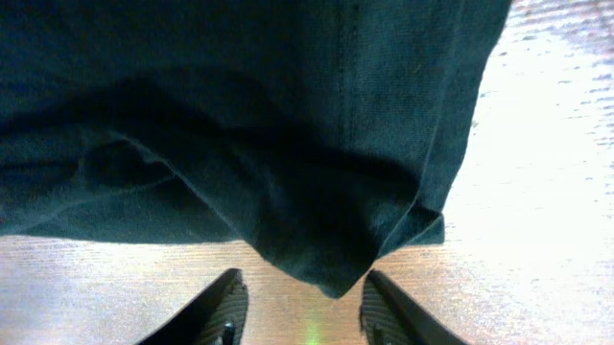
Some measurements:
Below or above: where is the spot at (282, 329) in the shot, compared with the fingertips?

Below

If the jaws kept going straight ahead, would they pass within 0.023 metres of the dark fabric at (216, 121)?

Nope

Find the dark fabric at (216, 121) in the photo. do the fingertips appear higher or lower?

Lower

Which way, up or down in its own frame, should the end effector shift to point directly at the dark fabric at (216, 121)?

Up

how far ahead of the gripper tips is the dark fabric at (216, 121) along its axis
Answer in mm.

Approx. 9 millimetres

